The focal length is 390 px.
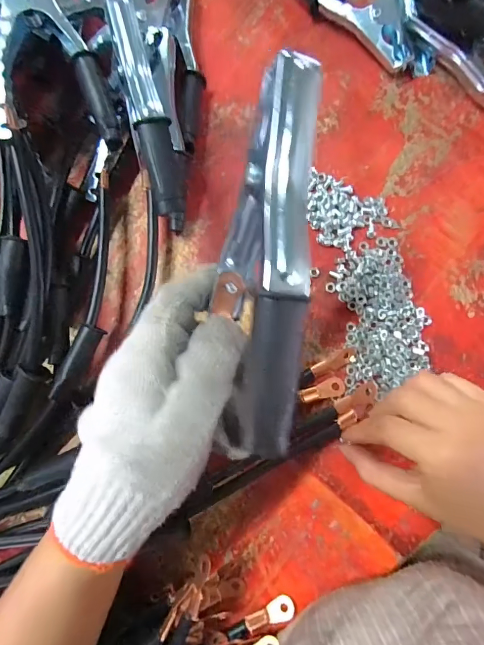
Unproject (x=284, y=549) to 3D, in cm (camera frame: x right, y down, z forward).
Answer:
(3.2, 17.7, 30.9)

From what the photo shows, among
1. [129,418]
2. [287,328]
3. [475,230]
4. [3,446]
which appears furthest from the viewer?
[475,230]

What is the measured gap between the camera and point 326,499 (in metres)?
0.308

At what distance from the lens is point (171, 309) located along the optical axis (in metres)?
0.185

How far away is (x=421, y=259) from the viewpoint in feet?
1.046

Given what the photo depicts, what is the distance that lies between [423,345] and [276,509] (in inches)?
6.78

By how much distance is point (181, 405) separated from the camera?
170 millimetres

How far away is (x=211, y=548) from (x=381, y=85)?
1.317 feet

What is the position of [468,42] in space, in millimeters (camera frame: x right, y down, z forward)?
(174, -216, 306)

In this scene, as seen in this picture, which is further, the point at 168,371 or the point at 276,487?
the point at 276,487

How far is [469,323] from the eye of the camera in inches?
12.44

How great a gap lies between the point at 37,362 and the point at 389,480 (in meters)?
0.258

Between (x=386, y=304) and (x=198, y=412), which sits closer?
(x=198, y=412)

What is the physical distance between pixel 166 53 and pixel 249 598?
42.2 centimetres

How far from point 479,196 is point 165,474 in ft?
1.050

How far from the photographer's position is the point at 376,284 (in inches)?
12.27

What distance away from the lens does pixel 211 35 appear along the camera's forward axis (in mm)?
335

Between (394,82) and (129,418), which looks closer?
(129,418)

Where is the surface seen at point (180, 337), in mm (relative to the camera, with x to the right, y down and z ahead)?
(-30, 7, 183)

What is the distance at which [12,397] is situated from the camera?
10.68 inches

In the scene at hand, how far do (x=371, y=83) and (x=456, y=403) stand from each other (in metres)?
0.267

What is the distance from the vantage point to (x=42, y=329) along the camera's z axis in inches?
10.93

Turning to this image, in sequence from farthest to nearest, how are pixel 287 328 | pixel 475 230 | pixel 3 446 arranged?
pixel 475 230, pixel 3 446, pixel 287 328
